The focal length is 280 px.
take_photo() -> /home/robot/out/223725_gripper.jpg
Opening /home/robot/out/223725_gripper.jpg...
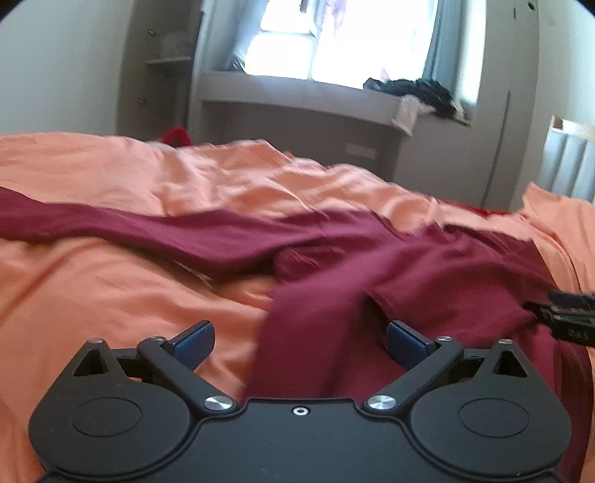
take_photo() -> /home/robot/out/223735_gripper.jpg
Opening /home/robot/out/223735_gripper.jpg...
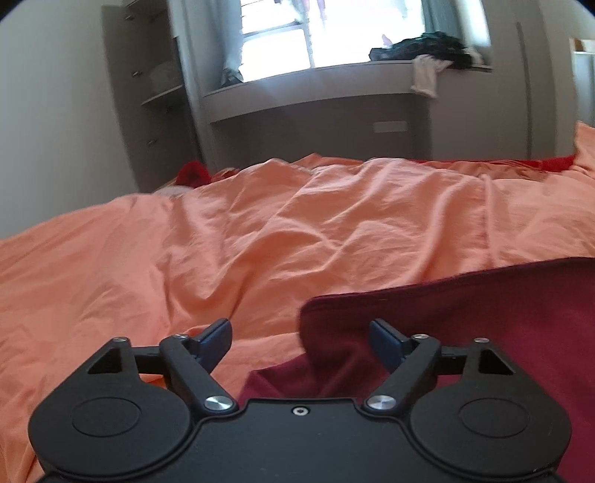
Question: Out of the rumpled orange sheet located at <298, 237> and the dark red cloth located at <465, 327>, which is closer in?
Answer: dark red cloth

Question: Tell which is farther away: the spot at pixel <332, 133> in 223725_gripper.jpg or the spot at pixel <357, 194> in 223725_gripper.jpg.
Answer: spot at pixel <332, 133> in 223725_gripper.jpg

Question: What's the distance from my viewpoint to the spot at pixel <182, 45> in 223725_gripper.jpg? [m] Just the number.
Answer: 1.49

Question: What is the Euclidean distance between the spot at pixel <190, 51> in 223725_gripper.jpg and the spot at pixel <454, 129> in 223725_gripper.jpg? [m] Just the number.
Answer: 1.97

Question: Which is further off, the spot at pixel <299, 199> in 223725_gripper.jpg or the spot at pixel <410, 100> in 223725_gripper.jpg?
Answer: spot at pixel <410, 100> in 223725_gripper.jpg

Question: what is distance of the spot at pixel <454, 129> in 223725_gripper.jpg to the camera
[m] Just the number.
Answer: 1.51

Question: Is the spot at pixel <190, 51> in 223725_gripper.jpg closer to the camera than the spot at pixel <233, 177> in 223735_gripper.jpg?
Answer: No.

